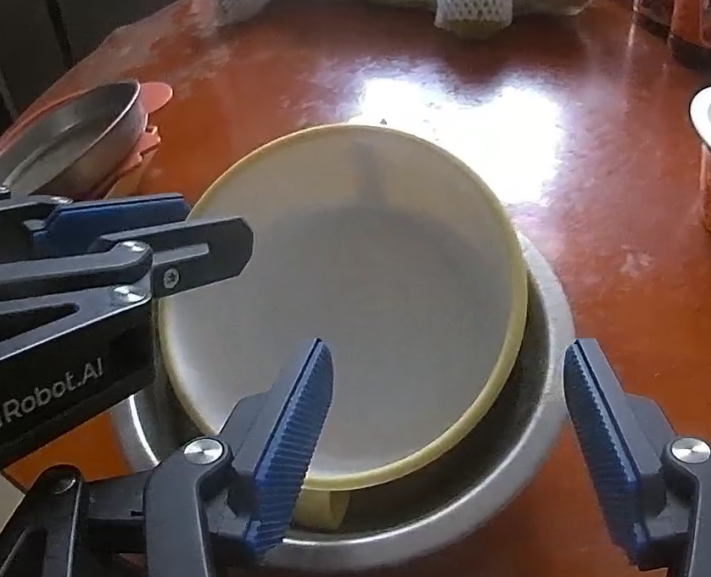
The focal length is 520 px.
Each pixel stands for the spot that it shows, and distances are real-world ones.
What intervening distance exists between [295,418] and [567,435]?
0.110 metres

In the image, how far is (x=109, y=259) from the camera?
0.107 m

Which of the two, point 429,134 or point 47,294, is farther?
point 429,134

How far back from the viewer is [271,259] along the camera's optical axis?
0.596 feet

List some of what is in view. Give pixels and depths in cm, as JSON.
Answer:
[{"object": "steel basin", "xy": [530, 447], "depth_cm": 12.3}]

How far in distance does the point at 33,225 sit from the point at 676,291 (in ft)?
0.792

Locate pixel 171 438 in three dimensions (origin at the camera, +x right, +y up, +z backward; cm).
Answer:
(-5.8, -4.7, -15.1)

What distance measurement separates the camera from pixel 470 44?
378mm

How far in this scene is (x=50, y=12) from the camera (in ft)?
3.385

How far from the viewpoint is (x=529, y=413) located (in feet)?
0.429

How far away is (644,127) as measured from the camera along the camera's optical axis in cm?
27.8

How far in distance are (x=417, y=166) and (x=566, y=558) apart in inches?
5.35

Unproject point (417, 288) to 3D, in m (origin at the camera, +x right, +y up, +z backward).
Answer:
(0.020, 0.000, -0.168)

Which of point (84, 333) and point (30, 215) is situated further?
point (30, 215)

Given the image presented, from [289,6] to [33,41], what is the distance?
3.645 feet

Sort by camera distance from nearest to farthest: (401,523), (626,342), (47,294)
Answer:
(47,294) < (401,523) < (626,342)

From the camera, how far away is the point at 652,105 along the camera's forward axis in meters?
0.294

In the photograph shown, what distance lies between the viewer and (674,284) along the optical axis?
19.9 centimetres
